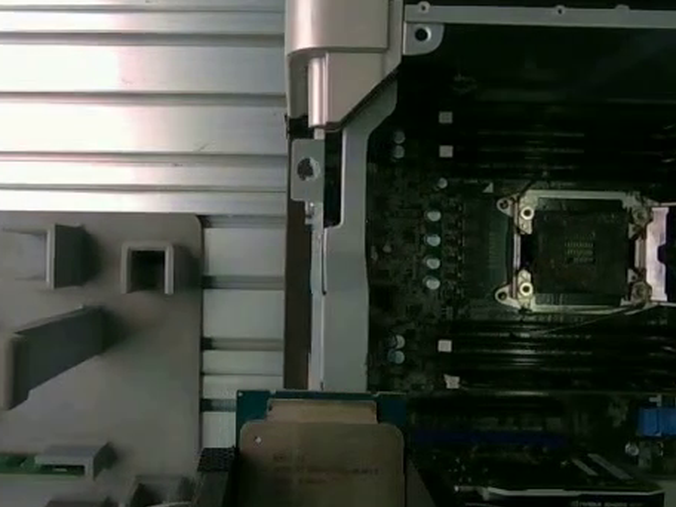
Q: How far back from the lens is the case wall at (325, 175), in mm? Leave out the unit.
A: 230
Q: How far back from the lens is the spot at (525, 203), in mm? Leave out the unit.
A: 371
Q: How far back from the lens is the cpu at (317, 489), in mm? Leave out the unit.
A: 152
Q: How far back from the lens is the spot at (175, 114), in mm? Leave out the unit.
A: 376
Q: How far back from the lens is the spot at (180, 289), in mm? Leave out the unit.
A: 367
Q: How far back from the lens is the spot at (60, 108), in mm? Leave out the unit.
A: 370
